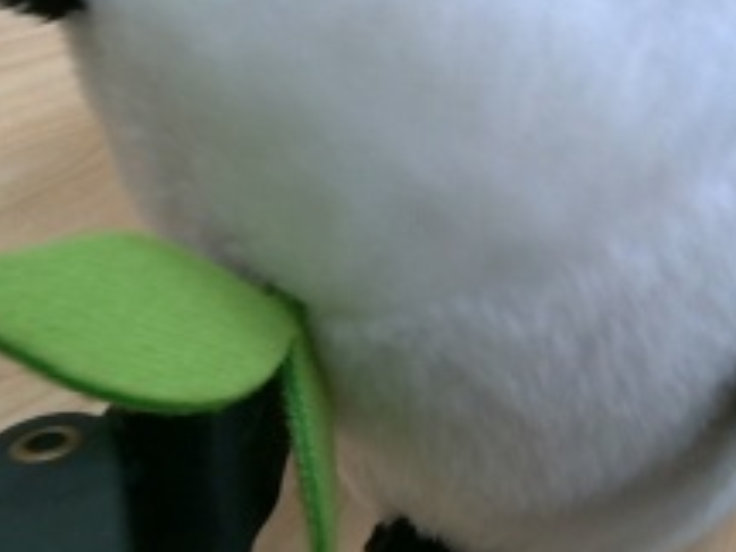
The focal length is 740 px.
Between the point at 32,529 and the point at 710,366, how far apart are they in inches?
2.62

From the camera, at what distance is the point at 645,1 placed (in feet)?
0.21

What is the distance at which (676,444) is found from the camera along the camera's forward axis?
0.264 feet

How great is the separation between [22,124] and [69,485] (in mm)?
246

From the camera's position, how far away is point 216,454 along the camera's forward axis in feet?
0.24

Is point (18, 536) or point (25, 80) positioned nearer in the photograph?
point (18, 536)

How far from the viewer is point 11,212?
0.25 meters

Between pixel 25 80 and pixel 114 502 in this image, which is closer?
pixel 114 502

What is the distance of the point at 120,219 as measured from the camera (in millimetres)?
256

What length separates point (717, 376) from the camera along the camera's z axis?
79mm

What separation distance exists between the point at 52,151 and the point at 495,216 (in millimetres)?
241

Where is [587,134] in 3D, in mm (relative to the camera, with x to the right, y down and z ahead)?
(20, -13, 65)

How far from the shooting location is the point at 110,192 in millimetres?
264

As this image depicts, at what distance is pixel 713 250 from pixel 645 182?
0.039 feet

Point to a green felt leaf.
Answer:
(120, 325)

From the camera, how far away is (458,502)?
0.270ft

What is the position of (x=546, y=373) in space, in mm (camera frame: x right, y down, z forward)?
(18, 10, 72)
